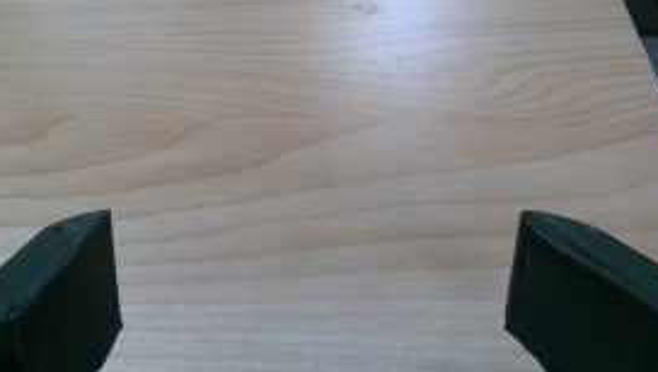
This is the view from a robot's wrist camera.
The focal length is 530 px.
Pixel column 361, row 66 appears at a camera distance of 7.7 in.
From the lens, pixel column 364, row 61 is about 7.7 in away.
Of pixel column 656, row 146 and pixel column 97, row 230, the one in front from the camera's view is pixel column 97, row 230.
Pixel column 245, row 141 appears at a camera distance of 6.8 in.
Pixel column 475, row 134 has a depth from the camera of 6.9 in.
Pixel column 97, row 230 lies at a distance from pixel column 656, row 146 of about 6.6 in.
